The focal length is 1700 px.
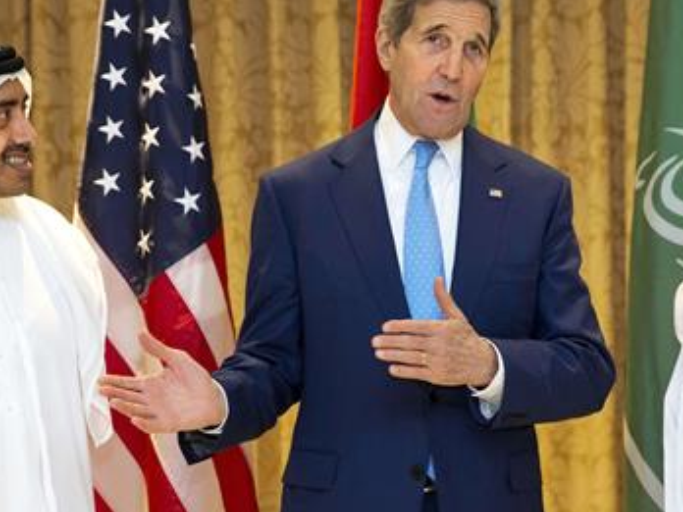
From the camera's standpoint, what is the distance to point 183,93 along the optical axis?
14.2 ft

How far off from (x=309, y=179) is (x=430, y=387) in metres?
0.50

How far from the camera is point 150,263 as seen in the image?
429cm

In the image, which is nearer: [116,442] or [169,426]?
[169,426]

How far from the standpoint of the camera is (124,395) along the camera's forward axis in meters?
3.17

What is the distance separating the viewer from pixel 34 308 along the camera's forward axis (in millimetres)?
3184

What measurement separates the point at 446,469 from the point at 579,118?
276 cm

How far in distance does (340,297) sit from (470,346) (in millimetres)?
348

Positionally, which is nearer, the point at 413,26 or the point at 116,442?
the point at 413,26

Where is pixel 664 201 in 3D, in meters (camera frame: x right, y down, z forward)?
(0.86, -0.15, 4.49)

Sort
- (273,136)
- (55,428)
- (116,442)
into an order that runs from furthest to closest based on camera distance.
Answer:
(273,136) > (116,442) > (55,428)

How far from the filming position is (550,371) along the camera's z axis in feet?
10.6

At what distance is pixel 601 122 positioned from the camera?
5789 millimetres

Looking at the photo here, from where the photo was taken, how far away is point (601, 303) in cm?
578

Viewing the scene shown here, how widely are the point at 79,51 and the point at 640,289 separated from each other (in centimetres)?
223

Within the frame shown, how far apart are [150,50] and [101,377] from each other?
1.34m

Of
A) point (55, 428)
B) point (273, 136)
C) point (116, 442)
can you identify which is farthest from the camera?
point (273, 136)

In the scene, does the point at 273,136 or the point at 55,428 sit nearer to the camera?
the point at 55,428

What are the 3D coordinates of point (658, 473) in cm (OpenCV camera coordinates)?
(83, 57, 444)

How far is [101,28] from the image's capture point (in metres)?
4.36

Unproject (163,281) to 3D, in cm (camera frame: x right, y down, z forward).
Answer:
(-45, 6, 426)

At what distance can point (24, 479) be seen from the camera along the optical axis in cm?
307

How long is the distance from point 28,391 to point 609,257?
3079 millimetres
